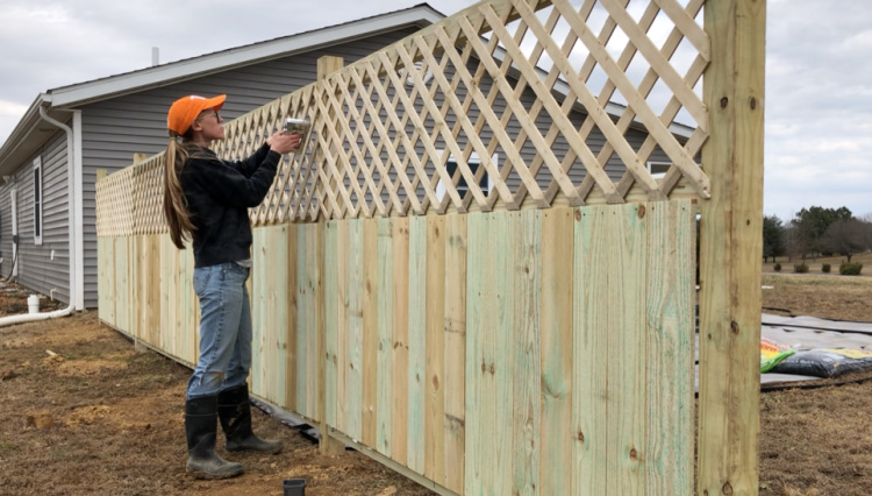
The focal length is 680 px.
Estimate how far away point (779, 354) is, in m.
5.527
